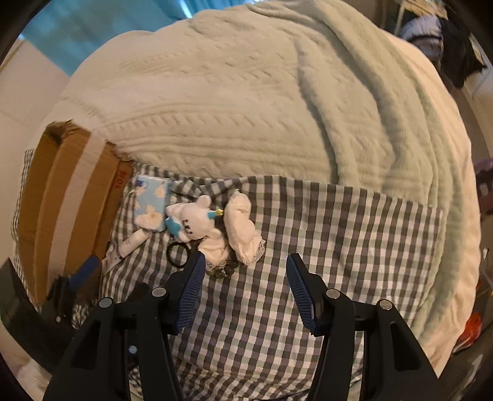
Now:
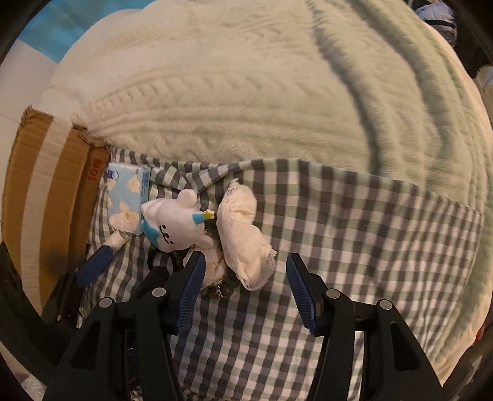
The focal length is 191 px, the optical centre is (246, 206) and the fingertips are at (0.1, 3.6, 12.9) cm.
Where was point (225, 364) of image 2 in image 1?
[226, 336]
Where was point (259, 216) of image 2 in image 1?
[253, 216]
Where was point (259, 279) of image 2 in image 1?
[253, 259]
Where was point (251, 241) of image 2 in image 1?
[247, 228]
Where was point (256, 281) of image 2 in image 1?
[250, 260]
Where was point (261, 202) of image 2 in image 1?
[254, 206]
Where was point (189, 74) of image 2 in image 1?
[203, 111]
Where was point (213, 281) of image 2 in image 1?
[219, 262]
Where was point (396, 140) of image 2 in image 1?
[351, 159]
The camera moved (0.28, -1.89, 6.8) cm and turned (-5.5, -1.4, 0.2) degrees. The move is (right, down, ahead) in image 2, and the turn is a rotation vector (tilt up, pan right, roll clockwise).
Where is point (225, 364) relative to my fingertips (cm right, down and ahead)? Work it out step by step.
Same point in image 1: (226, 336)
Lens distortion: too large to triangulate
Estimated depth ~ 14.3 cm
Right of the camera ~ -2.1 cm
Down from the camera ~ 16.0 cm
From the fingertips = (right, down, depth) - fingertips = (-2.1, 16.0, 14.3) - (0.1, 3.6, 12.9) = (-2.2, 12.4, 1.4) cm
If I closed now, would that point be between the fingertips? no
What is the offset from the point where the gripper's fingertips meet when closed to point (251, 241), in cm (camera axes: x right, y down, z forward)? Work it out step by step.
Same point in image 1: (247, 228)
Lens distortion: small
Corrected for the turn = (247, 228) rotated by (5.5, 1.4, -0.2) degrees = (252, 210)
Disparity in y = 210 - 241 = -31 px
Pixels from centre = 210 - 206 = 4 px
Depth = (focal length * move down - pixels from centre * move ahead) / disparity = (191 * (-1.89) - 4 * 6.8) / (-31) = (-360.99 - 27.2) / (-31) = -388.19 / (-31) = 12.5 cm
Right of the camera = (x - centre x) * depth / focal length = (251 - 246) * 12.5 / 191 = 0.3 cm
Down from the camera = (y - centre y) * depth / focal length = (241 - 206) * 12.5 / 191 = 2.3 cm
From the fingertips = (right, down, depth) - fingertips = (0.3, 2.3, 12.5) - (0.1, 3.6, 12.9) = (0.2, -1.3, -0.4) cm
If I closed now, would that point be between the fingertips? maybe
